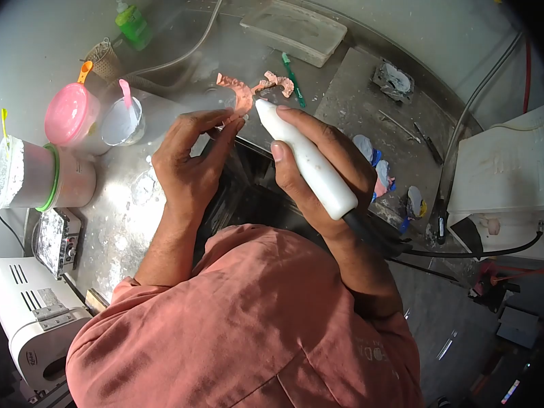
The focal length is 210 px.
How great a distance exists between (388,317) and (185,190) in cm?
34.4

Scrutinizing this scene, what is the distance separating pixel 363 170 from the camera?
0.154m

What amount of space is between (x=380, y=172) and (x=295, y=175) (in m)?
0.359

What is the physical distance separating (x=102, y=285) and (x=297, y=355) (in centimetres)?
59.5

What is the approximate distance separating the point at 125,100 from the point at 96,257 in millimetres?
444

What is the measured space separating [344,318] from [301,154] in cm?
17.5

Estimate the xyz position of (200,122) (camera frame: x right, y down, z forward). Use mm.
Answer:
(-68, -79, 181)

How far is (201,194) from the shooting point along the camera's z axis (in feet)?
0.722

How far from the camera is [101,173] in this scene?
1.463 ft

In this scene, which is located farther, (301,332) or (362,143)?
(362,143)

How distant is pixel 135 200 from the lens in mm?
450

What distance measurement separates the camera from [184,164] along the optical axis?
7.47 inches

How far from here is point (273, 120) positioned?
0.171 metres

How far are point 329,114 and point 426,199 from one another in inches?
13.73

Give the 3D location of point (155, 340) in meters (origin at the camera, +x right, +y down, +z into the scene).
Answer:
(-0.097, 0.117, 0.129)

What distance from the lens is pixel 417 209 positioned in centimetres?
42.4

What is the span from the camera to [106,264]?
434 millimetres

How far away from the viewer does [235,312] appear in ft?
0.557

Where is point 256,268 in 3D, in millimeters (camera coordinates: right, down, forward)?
(-18, 78, 246)
